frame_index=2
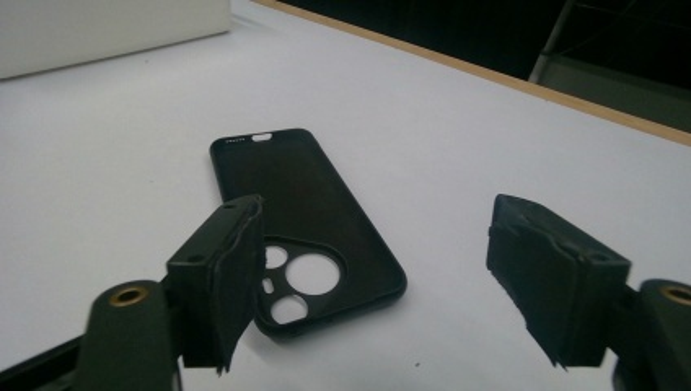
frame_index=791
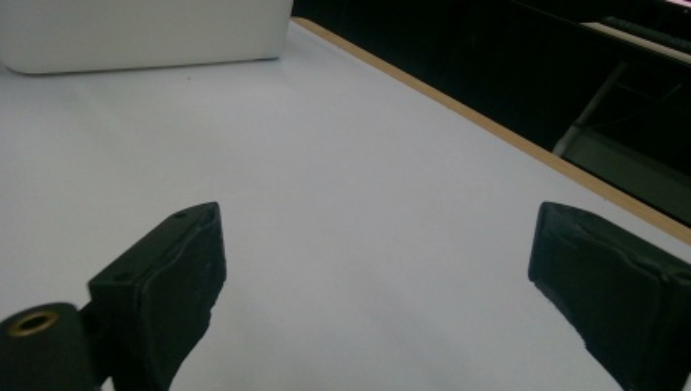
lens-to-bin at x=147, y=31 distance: 0.313 m
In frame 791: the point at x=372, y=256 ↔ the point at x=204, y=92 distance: 0.227 m
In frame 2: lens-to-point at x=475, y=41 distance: 1.689 m
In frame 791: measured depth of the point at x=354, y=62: 0.496 m
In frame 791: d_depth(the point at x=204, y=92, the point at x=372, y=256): 0.106 m
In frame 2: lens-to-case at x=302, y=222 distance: 0.217 m
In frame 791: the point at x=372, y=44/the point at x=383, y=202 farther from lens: the point at x=372, y=44
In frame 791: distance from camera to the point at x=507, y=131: 0.490 m
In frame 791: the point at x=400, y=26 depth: 1.464 m
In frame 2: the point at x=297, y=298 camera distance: 0.178 m
